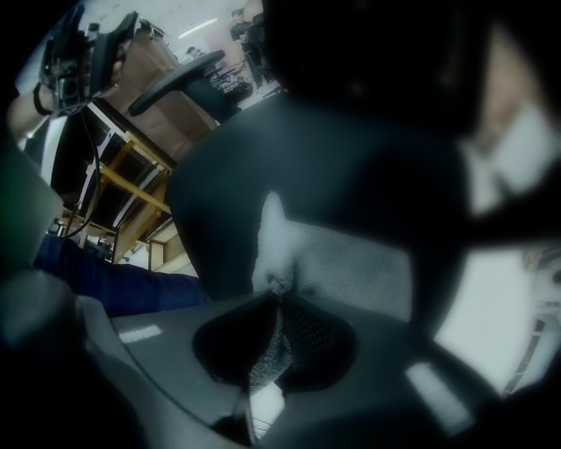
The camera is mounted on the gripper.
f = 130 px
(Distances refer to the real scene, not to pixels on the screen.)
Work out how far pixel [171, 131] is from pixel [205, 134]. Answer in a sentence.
I get 16.6 cm.
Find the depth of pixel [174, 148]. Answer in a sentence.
It's 48.1 cm away.
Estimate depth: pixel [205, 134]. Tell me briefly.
Depth: 51.7 cm.
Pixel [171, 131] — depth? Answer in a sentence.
I'd say 42.8 cm.
